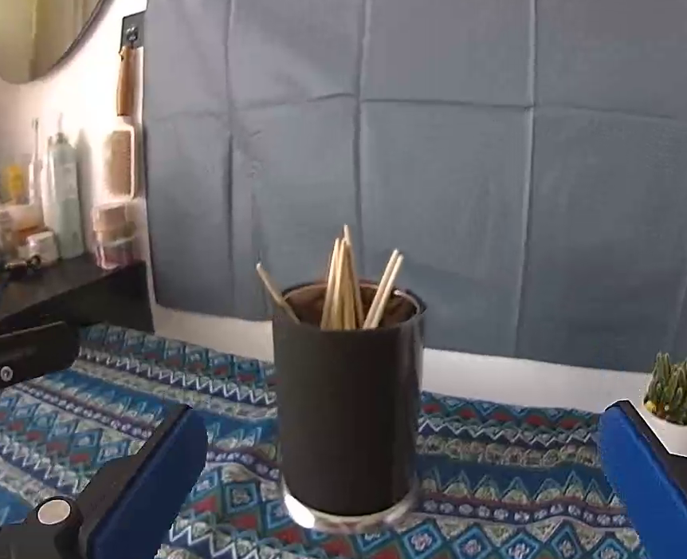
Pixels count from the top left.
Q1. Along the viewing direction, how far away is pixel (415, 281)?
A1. Approximately 602 mm.

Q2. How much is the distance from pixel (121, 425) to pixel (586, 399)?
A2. Approximately 543 mm.

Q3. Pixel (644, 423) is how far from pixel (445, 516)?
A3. Approximately 294 mm.

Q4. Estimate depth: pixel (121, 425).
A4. Approximately 452 mm.

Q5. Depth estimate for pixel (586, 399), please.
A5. Approximately 549 mm.

